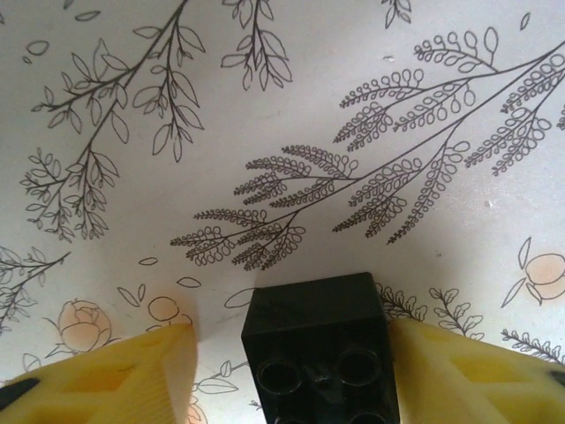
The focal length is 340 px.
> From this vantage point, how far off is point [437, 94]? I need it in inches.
The estimated depth of point [437, 94] from the camera is 2.9 in.
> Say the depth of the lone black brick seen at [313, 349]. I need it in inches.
Measured from the camera, the lone black brick seen at [313, 349] is 2.9 in away.
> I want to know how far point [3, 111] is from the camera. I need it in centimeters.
Point [3, 111] appears at a camera distance of 8.1 cm.
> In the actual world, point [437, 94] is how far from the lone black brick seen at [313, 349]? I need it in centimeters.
Taking depth into account, point [437, 94] and the lone black brick seen at [313, 349] are 6.1 cm apart.
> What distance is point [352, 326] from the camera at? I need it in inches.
Point [352, 326] is at a depth of 2.8 in.
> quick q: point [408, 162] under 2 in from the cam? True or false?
False
